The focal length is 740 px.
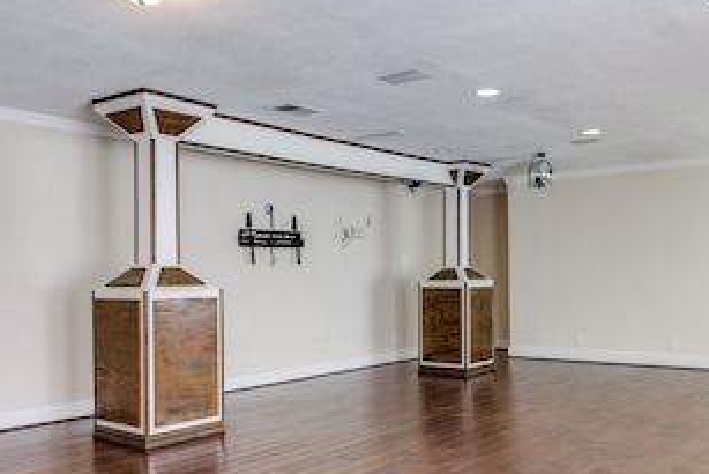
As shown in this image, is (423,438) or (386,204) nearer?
(423,438)

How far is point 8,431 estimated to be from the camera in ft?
18.8

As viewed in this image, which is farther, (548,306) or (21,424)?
(548,306)

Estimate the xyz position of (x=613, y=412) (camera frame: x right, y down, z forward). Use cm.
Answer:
(213, 144, 592)

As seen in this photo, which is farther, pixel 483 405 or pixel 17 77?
pixel 483 405

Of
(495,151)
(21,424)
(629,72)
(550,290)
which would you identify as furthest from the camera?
(550,290)

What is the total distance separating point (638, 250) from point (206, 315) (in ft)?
18.6

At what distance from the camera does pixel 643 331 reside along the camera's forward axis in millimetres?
8799

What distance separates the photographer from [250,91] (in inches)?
211

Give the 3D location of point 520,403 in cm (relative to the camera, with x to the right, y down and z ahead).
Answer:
(148, 148, 644)

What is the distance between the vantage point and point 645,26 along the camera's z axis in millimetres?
3994

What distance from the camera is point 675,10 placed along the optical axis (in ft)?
12.3

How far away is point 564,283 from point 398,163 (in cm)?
294

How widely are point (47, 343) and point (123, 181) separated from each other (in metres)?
1.55

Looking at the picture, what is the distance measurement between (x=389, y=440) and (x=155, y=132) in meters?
2.74

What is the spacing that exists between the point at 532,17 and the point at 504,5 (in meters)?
0.24

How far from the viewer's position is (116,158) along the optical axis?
21.9 ft

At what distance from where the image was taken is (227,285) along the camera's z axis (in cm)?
755

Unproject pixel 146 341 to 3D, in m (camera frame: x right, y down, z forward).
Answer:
(-1.42, 0.72, 5.13)

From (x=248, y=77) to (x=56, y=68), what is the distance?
117 centimetres

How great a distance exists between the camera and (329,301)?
880 cm

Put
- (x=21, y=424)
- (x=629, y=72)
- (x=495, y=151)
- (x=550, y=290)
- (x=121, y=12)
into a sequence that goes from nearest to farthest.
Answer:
1. (x=121, y=12)
2. (x=629, y=72)
3. (x=21, y=424)
4. (x=495, y=151)
5. (x=550, y=290)

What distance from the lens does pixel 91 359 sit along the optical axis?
21.0ft
